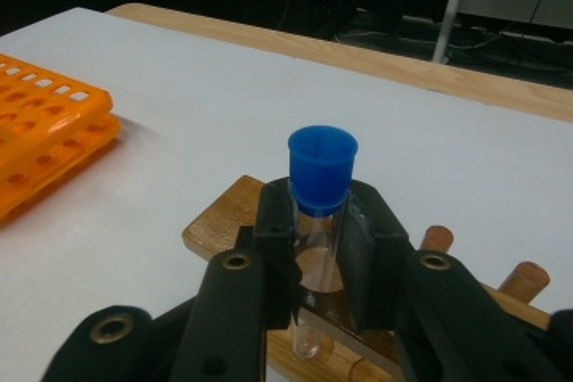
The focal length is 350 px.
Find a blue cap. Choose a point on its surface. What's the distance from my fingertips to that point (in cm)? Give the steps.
Where the fingertips would meet: pixel (308, 210), depth ~ 11.2 cm
Blue cap: pixel (322, 147), depth ~ 7.1 cm
Forward = object depth - fingertip depth = 7.1 - 11.2 = -4.1 cm
Right of the fingertips ~ 0.0 cm
Down from the fingertips ~ -1.5 cm
Distance = sqrt(forward**2 + right**2 + down**2) = sqrt((-4.1)**2 + 0.0**2 + (-1.5)**2) = 4.4 cm
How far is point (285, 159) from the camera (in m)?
0.268
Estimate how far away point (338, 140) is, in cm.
7.0
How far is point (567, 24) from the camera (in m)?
1.280
